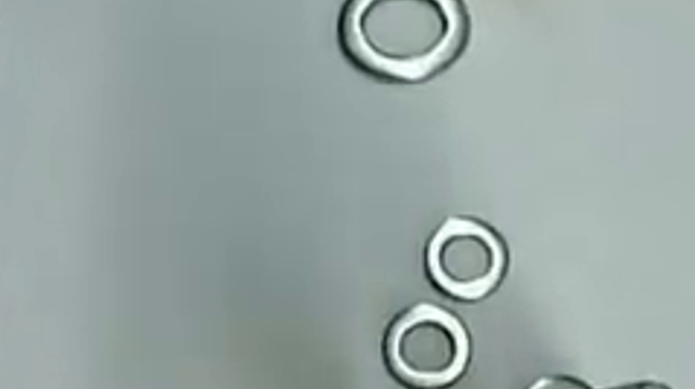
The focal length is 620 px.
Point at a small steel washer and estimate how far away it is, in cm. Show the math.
Position in the image: (460, 227)
Edge pixels: (448, 295), (484, 222)
Span in the image = √((484 − 448)² + (295 − 222)²) = 81 px
Real span ≈ 1.9 cm
Depth = focal length × real span ÷ span in the image = 620 × 1.9 ÷ 81 = 14.5 cm
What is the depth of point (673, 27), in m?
0.166
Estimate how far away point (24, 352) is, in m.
0.133
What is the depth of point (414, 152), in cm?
15.2
